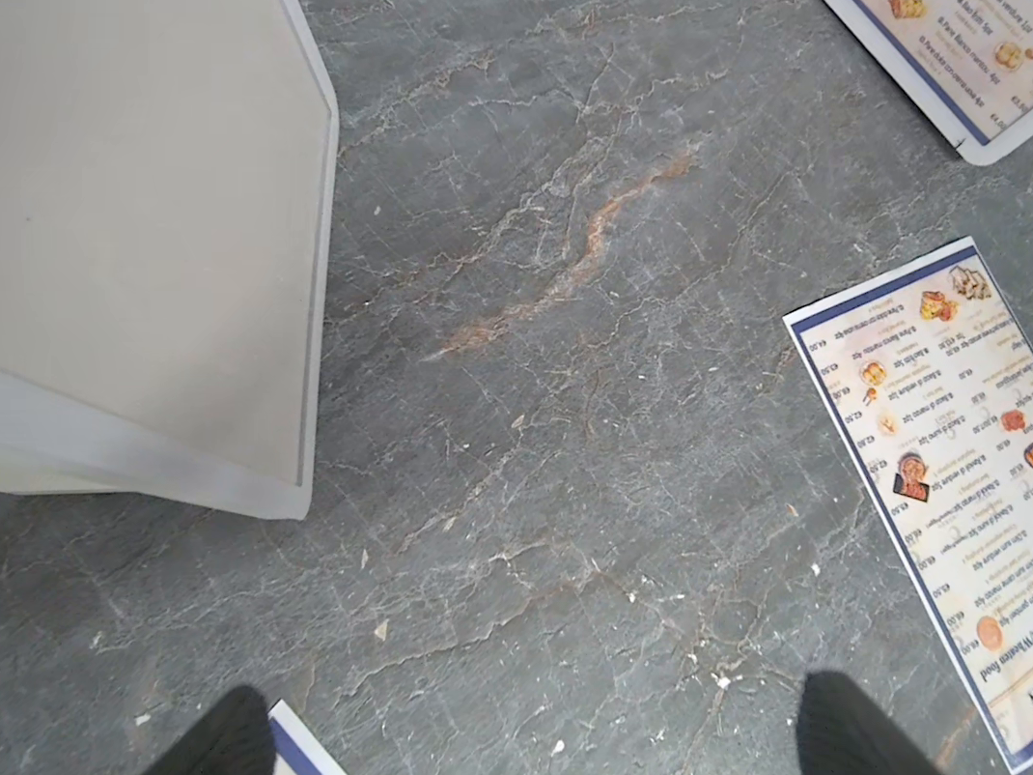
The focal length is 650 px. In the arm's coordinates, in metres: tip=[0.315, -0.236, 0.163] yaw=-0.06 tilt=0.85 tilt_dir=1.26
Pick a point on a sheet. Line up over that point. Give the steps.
Sheet: pixel (1032, 571)
Going straight down, the gripper lands at: (413, 659)
Error right in the image ≈ 0.295 m
Error up in the image ≈ 0.032 m
Image right, in the arm's axes = (cos(yaw), sin(yaw)) = (cos(-0.06), sin(-0.06)) = (0.998, -0.060)
Image up, in the arm's axes = (-sin(yaw), cos(yaw)) = (0.060, 0.998)
Move = error right · image right + error up · image up = 0.295 · (0.998, -0.060) + 0.032 · (0.060, 0.998) = (0.296, 0.014) m
New position = tip + move = (0.315, -0.236) + (0.296, 0.014) = (0.611, -0.222) m
Length of the move = √(0.296² + 0.014²) = 0.296 m
Lined up to begin with (within 0.02 m)? 0.296 ≥ 0.02, so no
